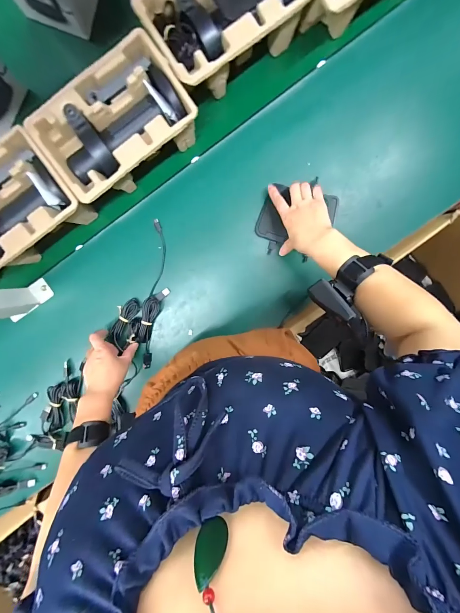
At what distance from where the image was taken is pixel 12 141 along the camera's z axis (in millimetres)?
443

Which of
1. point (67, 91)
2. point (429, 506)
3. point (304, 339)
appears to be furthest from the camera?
point (304, 339)

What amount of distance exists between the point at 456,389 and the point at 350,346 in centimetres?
55.3

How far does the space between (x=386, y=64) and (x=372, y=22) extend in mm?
71

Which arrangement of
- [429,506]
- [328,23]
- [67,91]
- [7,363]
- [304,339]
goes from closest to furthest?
[429,506] < [67,91] < [328,23] < [7,363] < [304,339]

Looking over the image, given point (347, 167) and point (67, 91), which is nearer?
point (67, 91)

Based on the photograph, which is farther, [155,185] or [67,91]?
[155,185]

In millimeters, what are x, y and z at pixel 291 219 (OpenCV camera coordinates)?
(101, -142, 464)

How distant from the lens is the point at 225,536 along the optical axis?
160 mm

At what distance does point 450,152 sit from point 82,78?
0.64 meters

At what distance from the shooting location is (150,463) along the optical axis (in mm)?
212

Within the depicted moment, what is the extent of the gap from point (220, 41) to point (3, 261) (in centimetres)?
47.6

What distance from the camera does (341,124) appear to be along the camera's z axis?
526 mm

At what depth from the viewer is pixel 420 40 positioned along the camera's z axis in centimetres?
49.9

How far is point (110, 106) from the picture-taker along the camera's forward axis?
44.3 cm

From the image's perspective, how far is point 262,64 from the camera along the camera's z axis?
52.0 cm

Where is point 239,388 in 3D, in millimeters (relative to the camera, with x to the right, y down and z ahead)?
(7, 64, 224)

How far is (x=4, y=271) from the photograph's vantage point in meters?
0.56

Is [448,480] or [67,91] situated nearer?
[448,480]

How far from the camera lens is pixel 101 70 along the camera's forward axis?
1.372ft

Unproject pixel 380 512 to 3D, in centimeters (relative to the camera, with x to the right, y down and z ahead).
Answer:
(7.7, 10.4, 14.4)

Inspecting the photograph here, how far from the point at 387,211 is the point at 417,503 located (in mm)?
540

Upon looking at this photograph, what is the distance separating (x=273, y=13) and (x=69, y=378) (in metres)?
0.70
